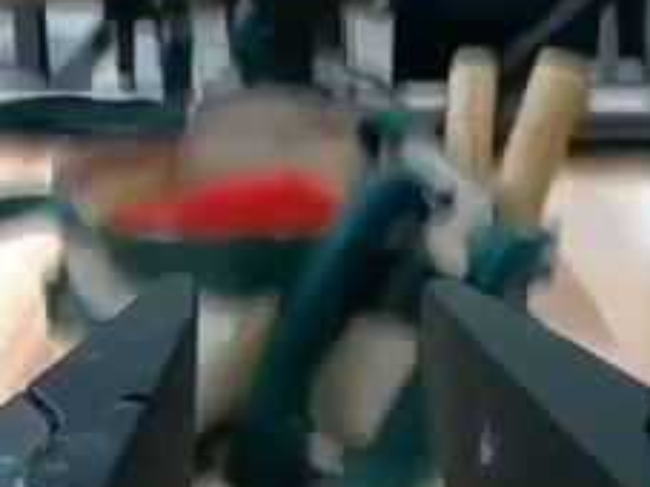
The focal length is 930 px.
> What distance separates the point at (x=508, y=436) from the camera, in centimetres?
About 9 cm from the camera.
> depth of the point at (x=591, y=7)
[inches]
It's 32 in away.
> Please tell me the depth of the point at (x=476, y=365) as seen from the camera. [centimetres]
It's roughly 9 cm from the lens.
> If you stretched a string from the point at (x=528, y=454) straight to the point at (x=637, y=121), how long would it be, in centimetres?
approx 73 cm
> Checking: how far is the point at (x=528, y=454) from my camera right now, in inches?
Somewhere near 3 in.
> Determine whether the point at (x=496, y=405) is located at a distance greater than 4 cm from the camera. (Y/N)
Y
